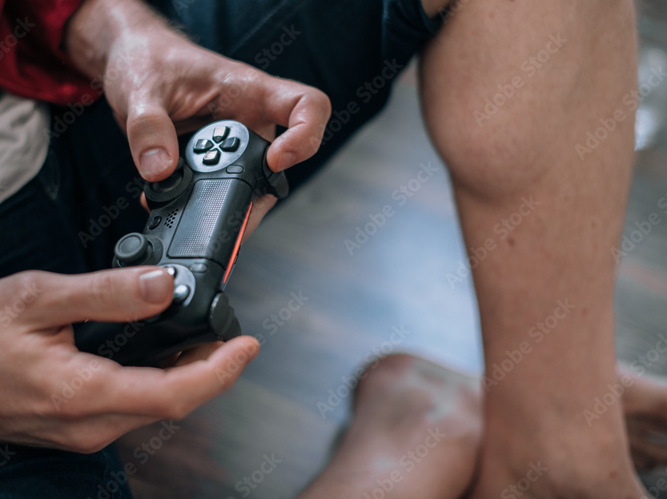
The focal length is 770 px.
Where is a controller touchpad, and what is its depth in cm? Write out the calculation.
Position in the image: (210, 221)
Edge pixels: (188, 257), (236, 179)
Span in pixels = sqrt((236 - 188)^2 + (257 - 179)^2) = 92 px
True span: about 5.0 cm
Depth = focal length * true span / span in pixels = 770 * 5.0 / 92 = 41.8 cm
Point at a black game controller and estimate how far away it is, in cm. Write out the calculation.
Position in the image: (192, 245)
Edge pixels: (134, 363), (245, 128)
Span in pixels = sqrt((245 - 134)^2 + (363 - 128)^2) = 260 px
True span: about 13.9 cm
Depth = focal length * true span / span in pixels = 770 * 13.9 / 260 = 41.2 cm
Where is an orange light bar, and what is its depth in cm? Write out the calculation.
Position in the image: (237, 245)
Edge pixels: (224, 283), (252, 201)
Span in pixels = sqrt((252 - 224)^2 + (283 - 201)^2) = 87 px
True span: about 4.7 cm
Depth = focal length * true span / span in pixels = 770 * 4.7 / 87 = 41.6 cm
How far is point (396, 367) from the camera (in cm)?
61.6
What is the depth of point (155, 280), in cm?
36.0
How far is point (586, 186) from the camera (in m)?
0.458
